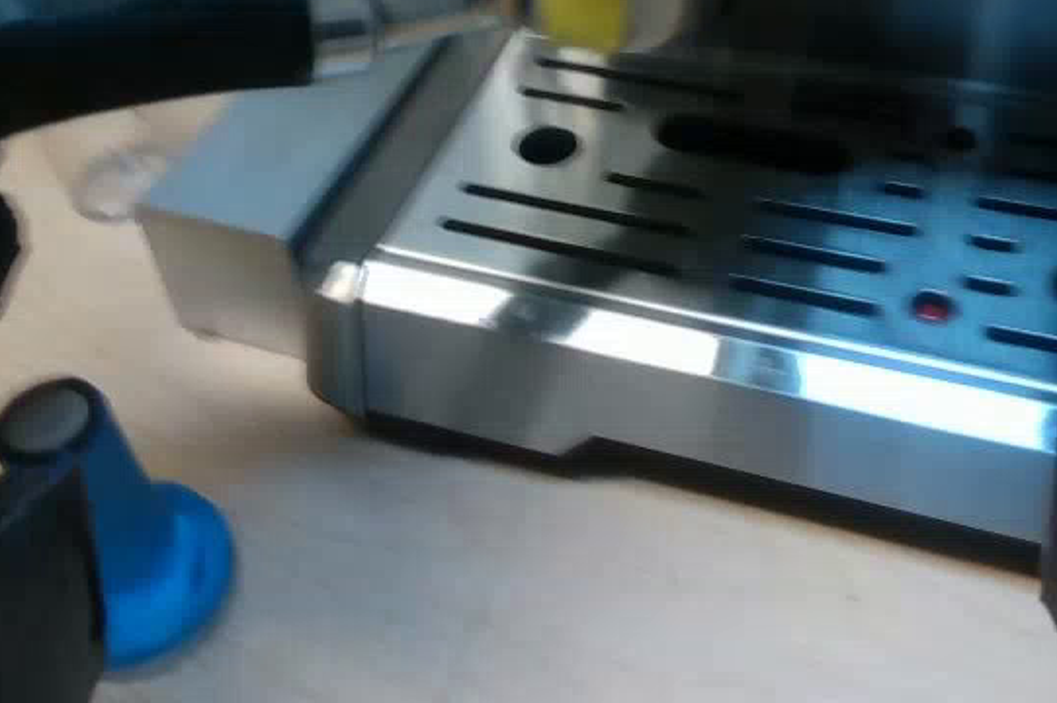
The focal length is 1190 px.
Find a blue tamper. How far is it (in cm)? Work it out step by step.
Location: (163, 541)
Edge pixels: (54, 382), (190, 637)
Apparent size = sqrt((190 - 54)**2 + (637 - 382)**2) = 289 px
Actual size ~ 7.2 cm
Distance from the camera = focal length * actual size / apparent size = 1190 * 7.2 / 289 = 29.6 cm
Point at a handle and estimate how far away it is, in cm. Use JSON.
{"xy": [14, 47], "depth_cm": 18.8}
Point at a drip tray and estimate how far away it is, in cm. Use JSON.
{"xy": [891, 268], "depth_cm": 30.2}
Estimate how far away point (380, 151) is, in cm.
35.9
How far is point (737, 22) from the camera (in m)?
0.369
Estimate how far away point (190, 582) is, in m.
0.293
